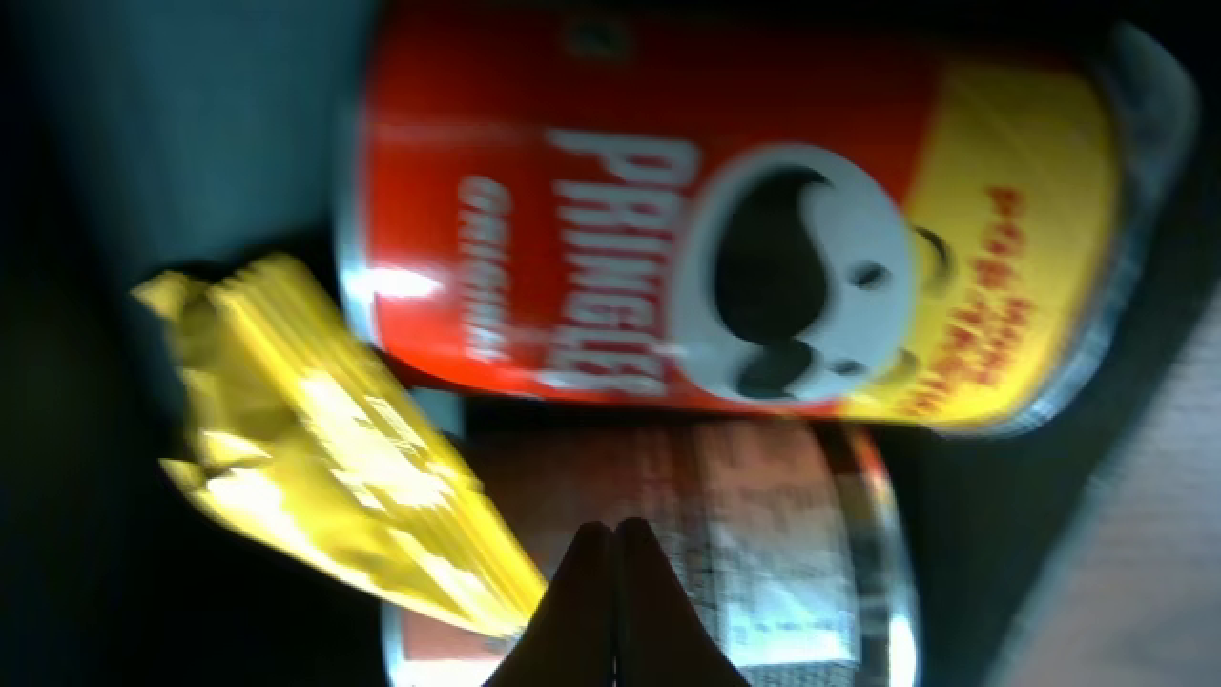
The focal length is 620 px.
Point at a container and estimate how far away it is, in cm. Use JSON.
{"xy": [701, 216], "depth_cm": 8.0}
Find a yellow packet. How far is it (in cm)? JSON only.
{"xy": [325, 470], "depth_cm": 9.3}
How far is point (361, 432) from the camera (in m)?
0.092
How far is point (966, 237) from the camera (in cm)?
8.1
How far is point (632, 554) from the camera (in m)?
0.082
